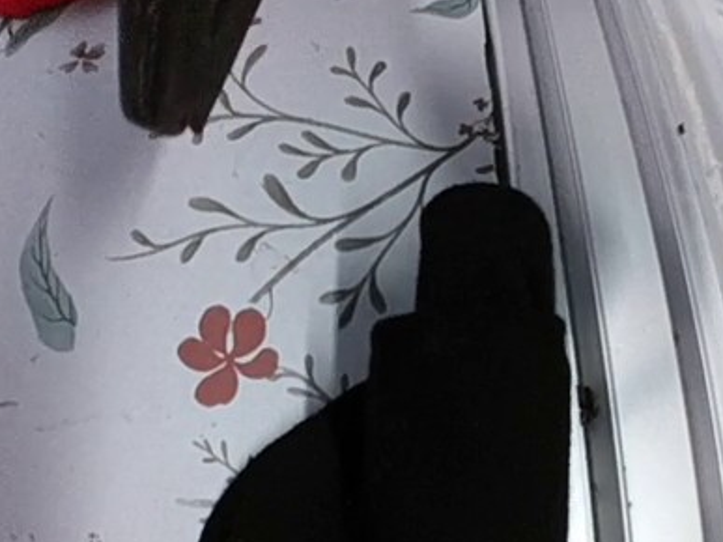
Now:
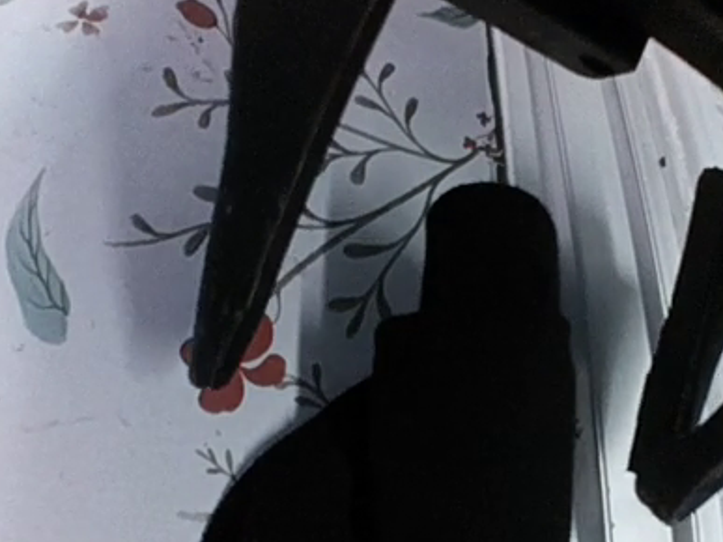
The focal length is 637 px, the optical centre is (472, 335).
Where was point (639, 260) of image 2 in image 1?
[657, 229]
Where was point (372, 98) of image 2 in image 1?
[363, 97]
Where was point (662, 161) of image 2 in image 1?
[680, 128]
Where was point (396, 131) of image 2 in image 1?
[388, 126]
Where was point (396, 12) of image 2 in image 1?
[387, 11]
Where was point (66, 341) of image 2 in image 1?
[74, 348]
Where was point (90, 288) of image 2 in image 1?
[95, 300]
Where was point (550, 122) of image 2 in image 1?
[553, 100]
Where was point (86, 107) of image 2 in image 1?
[88, 138]
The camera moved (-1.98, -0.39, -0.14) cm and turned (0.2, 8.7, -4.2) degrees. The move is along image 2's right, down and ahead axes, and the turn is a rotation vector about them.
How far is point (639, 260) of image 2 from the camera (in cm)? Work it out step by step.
Same point in image 1: (657, 229)
Lens distortion: small
Without the rotation = (657, 229) rotated by (-0.2, -8.7, 4.2) degrees = (563, 245)
Shift in x = 563 - 639 = -76 px
Pixels from centre = 563 - 472 = 91 px
Depth = (focal length * move right - pixels from centre * move ahead) / shift = (637 * (-1.98) - 91 * (-0.14)) / (-76) = (-1261.26 - (-12.74)) / (-76) = -1248.52 / (-76) = 16.4 cm
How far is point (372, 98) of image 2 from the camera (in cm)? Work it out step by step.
Same point in image 1: (363, 97)
Lens distortion: too large to triangulate
Depth by eye: about 13.7 cm
